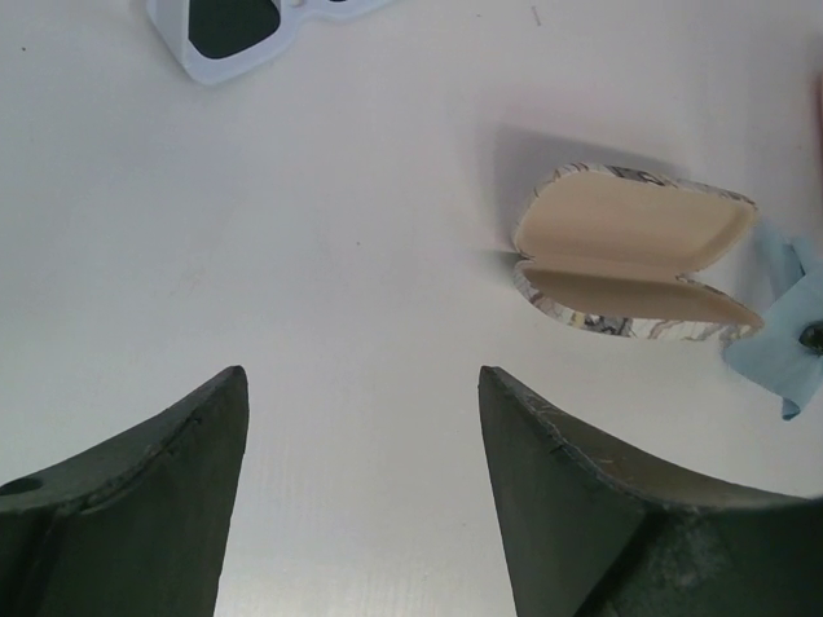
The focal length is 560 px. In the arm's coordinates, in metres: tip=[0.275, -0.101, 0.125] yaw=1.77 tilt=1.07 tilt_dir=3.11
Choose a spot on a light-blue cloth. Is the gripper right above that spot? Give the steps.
Light-blue cloth: at (768, 356)
Where the gripper would land: (267, 385)
Offset right in the image ≈ 0.316 m
Offset up in the image ≈ 0.018 m
Image right, in the arm's axes = (cos(yaw), sin(yaw)) = (cos(1.77), sin(1.77)) = (-0.198, 0.980)
Image up, in the arm's axes = (-sin(yaw), cos(yaw)) = (-0.980, -0.198)
Move = offset right · image right + offset up · image up = 0.316 · (-0.198, 0.980) + 0.018 · (-0.980, -0.198) = (-0.080, 0.306) m
New position = tip + move = (0.275, -0.101) + (-0.080, 0.306) = (0.195, 0.205) m
Distance to move = √((-0.080)² + 0.306²) = 0.316 m
Lined up (within 0.02 m)? 0.316 ≥ 0.02, so no
